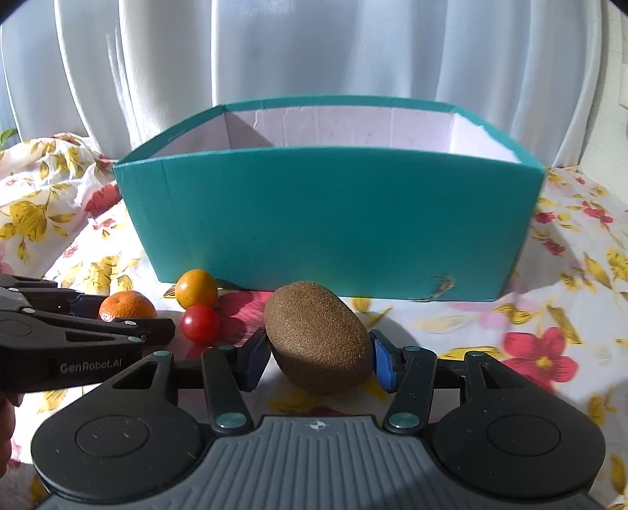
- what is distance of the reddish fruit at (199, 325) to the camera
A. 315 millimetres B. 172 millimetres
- B
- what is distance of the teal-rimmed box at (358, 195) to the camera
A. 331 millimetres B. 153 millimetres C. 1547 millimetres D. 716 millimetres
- B
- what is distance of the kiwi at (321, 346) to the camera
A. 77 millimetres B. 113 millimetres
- B
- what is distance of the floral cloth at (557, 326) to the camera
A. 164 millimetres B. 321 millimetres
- A
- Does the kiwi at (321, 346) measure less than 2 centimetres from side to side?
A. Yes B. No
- B
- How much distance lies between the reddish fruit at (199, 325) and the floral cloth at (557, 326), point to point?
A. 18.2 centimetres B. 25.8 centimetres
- B
